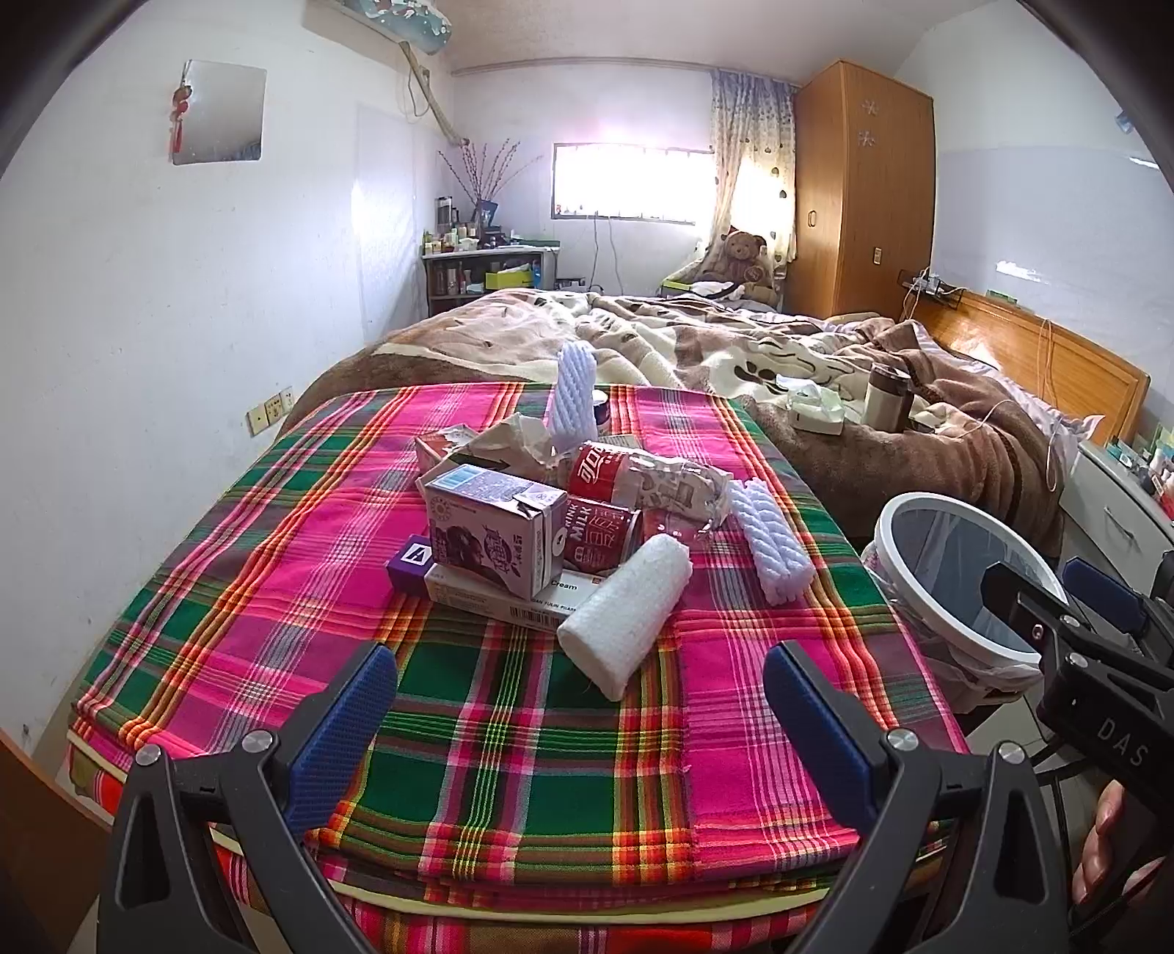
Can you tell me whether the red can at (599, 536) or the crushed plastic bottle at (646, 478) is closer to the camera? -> The red can
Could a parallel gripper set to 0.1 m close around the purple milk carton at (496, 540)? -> Yes
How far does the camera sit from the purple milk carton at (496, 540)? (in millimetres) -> 222 mm
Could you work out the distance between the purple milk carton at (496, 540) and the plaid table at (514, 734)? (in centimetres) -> 9.5 cm
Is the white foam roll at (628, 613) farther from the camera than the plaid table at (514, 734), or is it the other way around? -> The white foam roll
